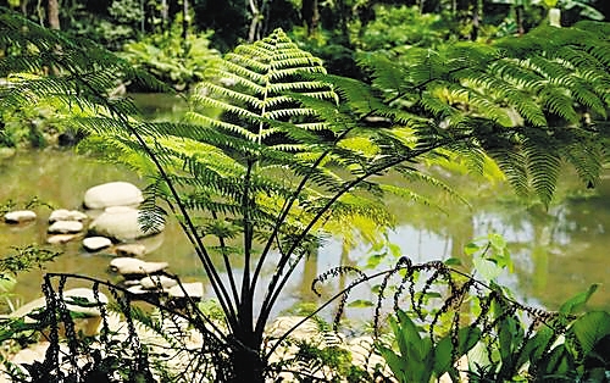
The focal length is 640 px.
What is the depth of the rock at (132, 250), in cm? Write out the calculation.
Edges: (114, 249), (146, 250)
Real span ≈ 21.4 cm
Span in pixels = √((146 - 114)² + (250 - 249)²) = 32 px
Distance = focal length · real span / span in pixels = 640 · 21.4 / 32 = 428.0 cm
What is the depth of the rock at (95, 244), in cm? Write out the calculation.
Edges: (82, 246), (111, 241)
Real span ≈ 20.1 cm
Span in pixels = √((111 - 82)² + (246 - 241)²) = 29 px
Distance = focal length · real span / span in pixels = 640 · 20.1 / 29 = 443.6 cm
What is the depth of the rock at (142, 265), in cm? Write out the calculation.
Edges: (110, 266), (168, 266)
Real span ≈ 36.0 cm
Span in pixels = 168 - 110 = 58 px
Distance = focal length · real span / span in pixels = 640 · 36.0 / 58 = 397.2 cm
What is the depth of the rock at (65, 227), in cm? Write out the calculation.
Edges: (48, 227), (83, 227)
Real span ≈ 25.9 cm
Span in pixels = 83 - 48 = 35 px
Distance = focal length · real span / span in pixels = 640 · 25.9 / 35 = 473.6 cm
